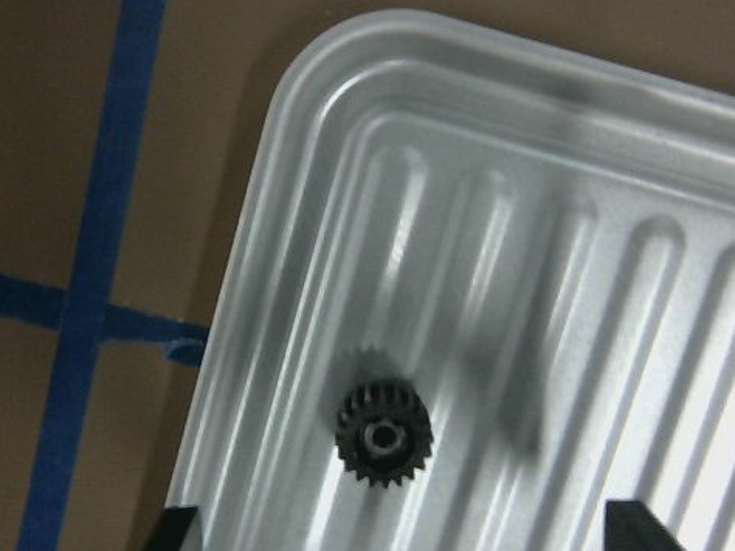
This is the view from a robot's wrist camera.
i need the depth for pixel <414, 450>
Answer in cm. Close to 16 centimetres.
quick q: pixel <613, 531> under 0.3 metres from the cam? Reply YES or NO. YES
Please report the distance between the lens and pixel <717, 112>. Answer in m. Depth: 0.16 metres.
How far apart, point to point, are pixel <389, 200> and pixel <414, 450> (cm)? Somewhere around 6 centimetres.
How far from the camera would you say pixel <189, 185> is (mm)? 164 millimetres from the camera.
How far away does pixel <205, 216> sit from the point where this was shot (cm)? Maybe 17 centimetres.
